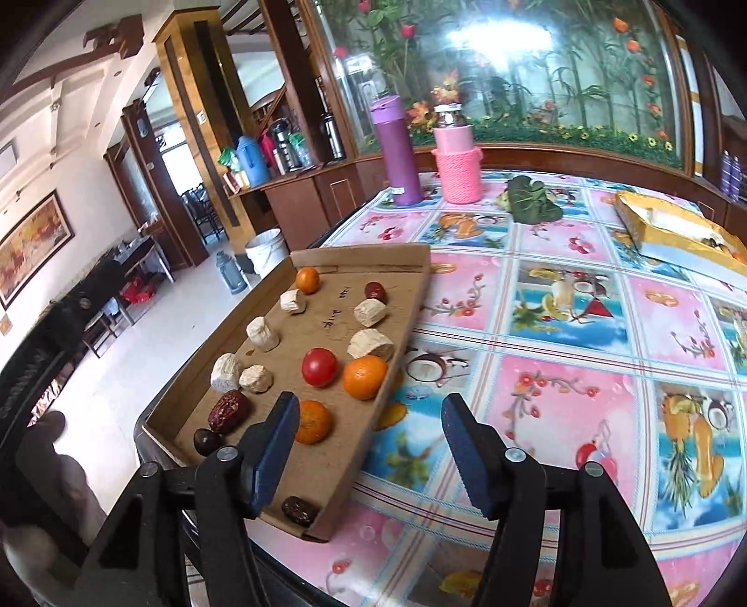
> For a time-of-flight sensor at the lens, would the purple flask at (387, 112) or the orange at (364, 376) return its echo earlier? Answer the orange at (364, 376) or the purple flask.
The orange
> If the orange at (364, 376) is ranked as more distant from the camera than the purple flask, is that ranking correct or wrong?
Wrong
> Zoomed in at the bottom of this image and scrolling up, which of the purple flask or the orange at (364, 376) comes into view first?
The orange
